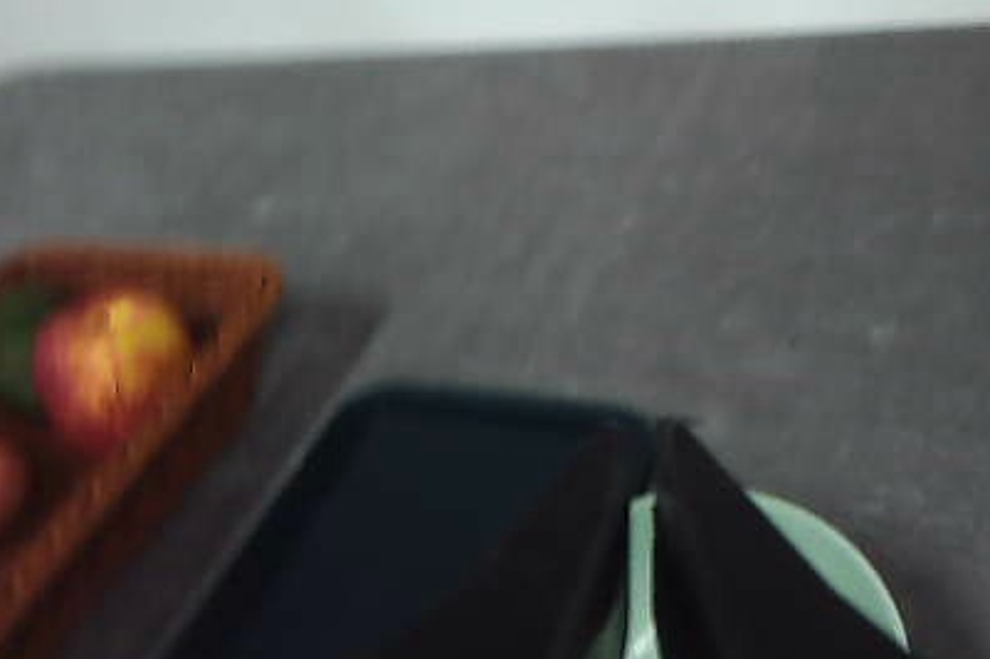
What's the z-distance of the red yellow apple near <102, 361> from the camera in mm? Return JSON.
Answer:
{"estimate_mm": 499}
